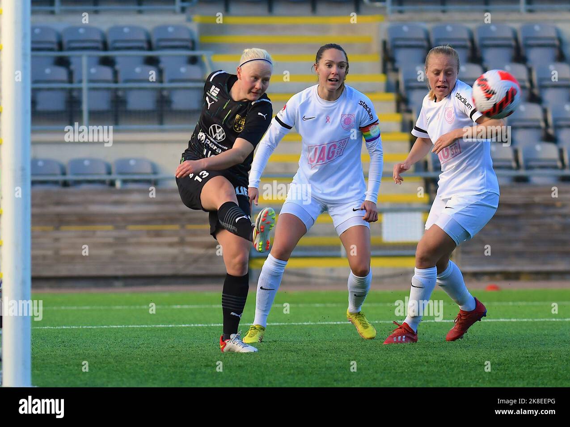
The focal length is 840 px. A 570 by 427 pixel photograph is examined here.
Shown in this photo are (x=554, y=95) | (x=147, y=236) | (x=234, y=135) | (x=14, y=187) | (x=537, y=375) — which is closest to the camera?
(x=14, y=187)

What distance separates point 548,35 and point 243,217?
42.8ft

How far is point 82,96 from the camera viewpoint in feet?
44.8

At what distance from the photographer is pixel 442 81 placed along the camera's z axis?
567cm

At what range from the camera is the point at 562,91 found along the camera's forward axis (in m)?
15.7

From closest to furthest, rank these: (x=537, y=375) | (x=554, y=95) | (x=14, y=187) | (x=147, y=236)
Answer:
(x=14, y=187)
(x=537, y=375)
(x=147, y=236)
(x=554, y=95)

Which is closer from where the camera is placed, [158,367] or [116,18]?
[158,367]

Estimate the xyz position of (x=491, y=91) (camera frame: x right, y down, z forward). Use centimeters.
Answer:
(128, -76, 520)

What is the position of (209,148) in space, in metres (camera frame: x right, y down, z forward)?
(-0.51, -0.44, 5.64)

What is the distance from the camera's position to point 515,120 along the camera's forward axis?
587 inches

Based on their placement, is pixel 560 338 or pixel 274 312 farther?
pixel 274 312

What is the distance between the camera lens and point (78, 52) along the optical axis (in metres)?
14.9

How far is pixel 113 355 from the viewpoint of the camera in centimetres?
520

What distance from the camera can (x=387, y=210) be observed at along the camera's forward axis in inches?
518

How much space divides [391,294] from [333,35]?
7.83 meters

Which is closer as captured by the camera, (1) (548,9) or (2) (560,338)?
(2) (560,338)

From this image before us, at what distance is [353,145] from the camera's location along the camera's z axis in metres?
6.12

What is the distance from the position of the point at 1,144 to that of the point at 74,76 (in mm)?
11127

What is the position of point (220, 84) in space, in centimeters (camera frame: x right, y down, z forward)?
(-43, -87, 565)

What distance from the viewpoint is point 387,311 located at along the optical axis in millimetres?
8849

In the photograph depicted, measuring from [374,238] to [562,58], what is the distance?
6.29 meters

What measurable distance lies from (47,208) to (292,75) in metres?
5.63

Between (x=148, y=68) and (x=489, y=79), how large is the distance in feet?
33.3
